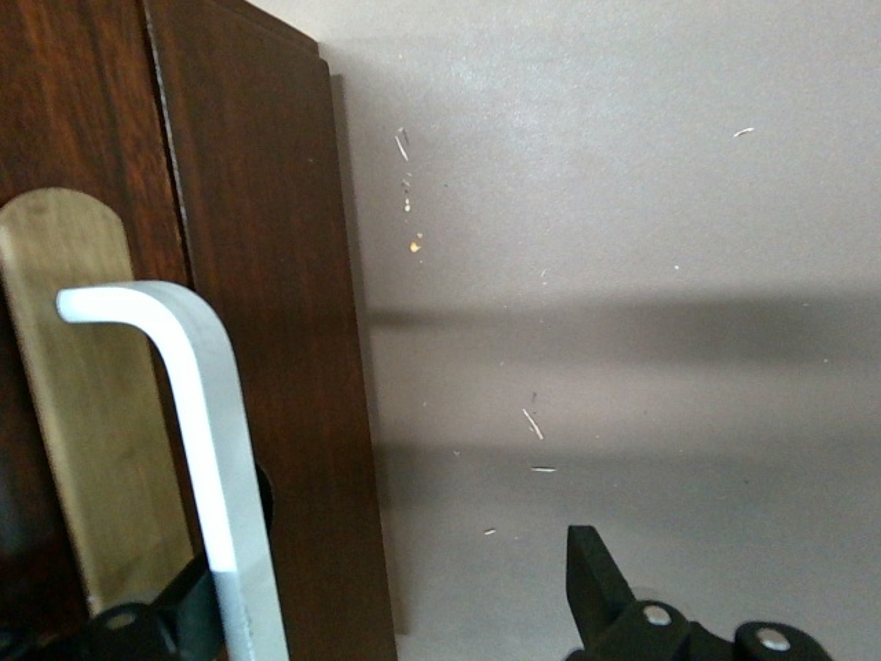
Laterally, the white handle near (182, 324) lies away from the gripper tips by 0.045 m to the left.
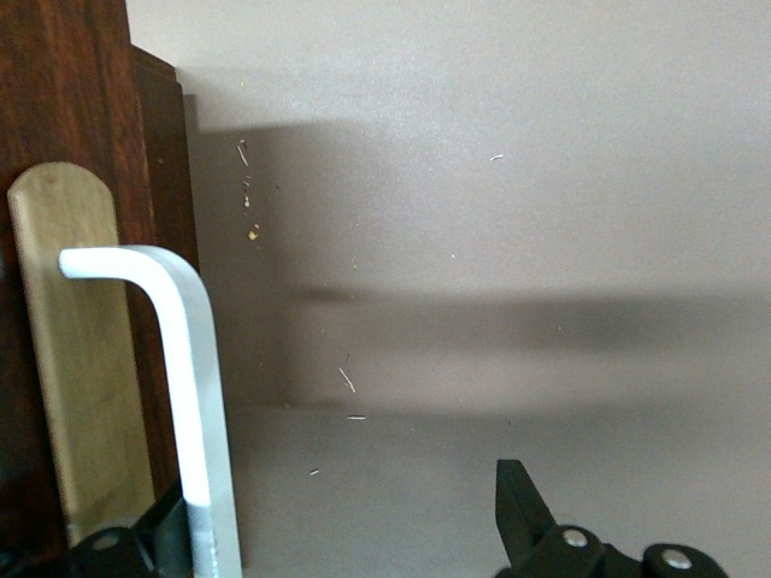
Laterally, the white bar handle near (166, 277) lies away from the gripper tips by 0.045 m to the left.
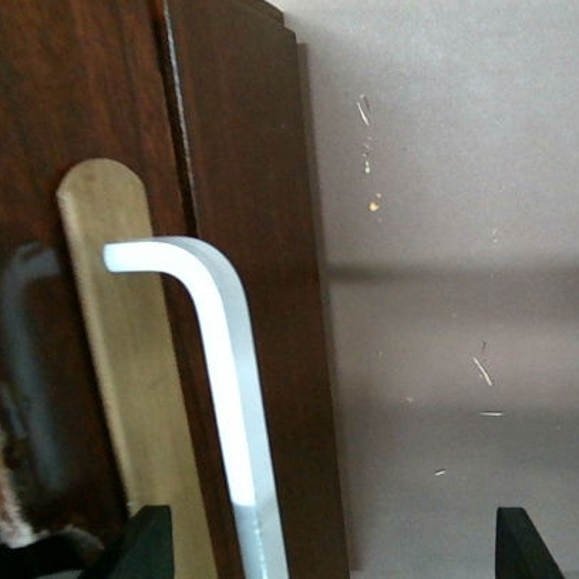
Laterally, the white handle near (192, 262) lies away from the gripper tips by 0.034 m to the left.
